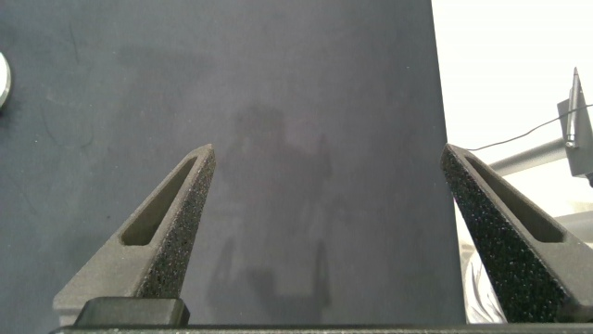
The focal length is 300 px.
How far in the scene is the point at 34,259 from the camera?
0.940 ft

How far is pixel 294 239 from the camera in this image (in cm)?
34.2

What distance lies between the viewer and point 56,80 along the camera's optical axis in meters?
0.33

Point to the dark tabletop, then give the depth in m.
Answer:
(306,110), 0.385 m

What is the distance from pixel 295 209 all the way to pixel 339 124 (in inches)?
4.89

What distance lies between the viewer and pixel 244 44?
39.0 centimetres

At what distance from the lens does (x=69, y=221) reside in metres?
0.30

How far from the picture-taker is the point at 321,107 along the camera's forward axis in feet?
1.28

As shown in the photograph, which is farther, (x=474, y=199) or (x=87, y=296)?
(x=474, y=199)

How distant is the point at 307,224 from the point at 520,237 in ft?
0.92

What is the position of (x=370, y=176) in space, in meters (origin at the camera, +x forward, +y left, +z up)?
(0.380, -0.088, -0.012)

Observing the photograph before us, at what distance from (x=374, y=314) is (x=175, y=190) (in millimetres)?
316

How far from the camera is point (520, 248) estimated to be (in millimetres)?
78

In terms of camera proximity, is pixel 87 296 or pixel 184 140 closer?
pixel 87 296

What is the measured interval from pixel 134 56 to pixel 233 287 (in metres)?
0.29

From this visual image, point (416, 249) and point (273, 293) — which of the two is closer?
point (273, 293)

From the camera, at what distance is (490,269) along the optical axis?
0.09m

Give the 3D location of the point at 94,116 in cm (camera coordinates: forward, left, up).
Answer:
(32.9, 22.7, 5.6)
